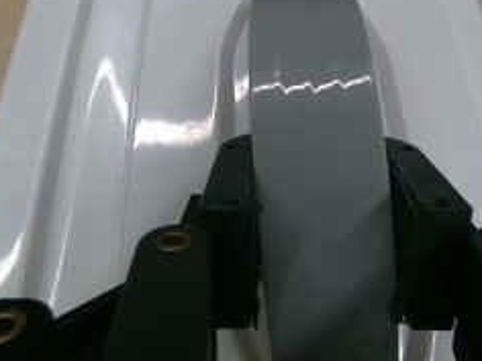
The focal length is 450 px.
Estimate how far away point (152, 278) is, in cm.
6.5
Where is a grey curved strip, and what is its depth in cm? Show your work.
Pixel: (319, 166)
Endpoints: (260, 191), (386, 180)
Span in pixels = √((386 - 260)² + (191 - 180)²) = 126 px
Physical span ≈ 2.7 cm
Depth = focal length × physical span / span in pixels = 450 × 2.7 / 126 = 9.6 cm
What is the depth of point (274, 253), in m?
0.093
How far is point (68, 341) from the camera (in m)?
0.065
